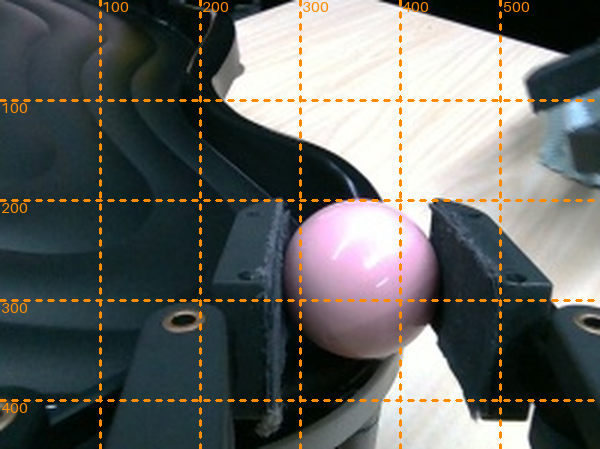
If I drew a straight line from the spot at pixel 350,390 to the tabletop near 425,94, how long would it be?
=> 36.8 cm.
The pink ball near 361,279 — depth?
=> 8.3 cm.
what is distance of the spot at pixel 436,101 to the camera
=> 40.7 cm.
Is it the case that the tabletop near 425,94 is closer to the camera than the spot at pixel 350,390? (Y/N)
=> N.
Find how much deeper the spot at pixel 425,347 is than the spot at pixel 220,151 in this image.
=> 4.3 cm.
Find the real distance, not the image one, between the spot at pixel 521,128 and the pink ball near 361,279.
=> 34.1 cm.
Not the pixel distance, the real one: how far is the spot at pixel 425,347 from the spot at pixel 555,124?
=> 20.5 cm.
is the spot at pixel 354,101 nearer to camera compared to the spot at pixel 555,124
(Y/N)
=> N.
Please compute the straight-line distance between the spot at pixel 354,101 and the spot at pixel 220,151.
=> 24.3 cm.
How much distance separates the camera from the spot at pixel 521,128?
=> 37.2 cm.
